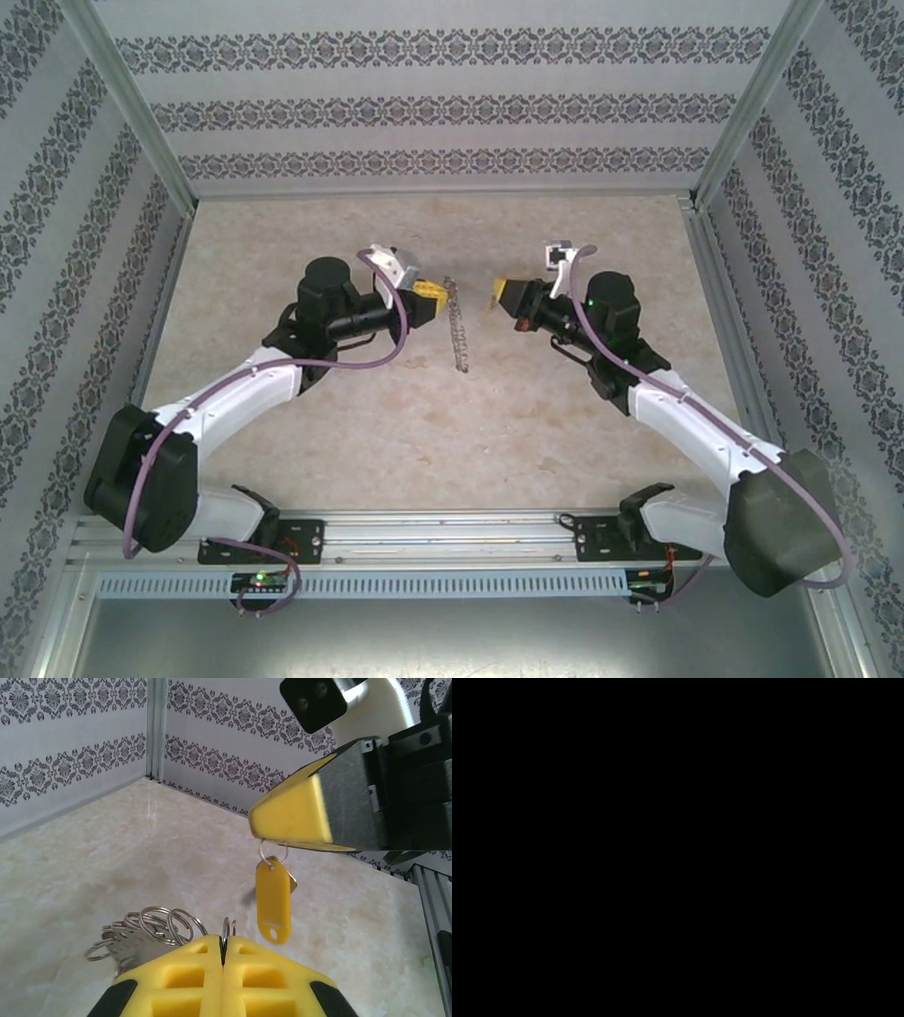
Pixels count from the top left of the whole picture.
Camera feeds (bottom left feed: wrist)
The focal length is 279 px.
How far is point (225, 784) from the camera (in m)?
0.761
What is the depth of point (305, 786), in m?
0.135
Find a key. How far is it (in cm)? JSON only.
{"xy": [273, 900], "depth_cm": 15.7}
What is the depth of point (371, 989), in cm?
36.6
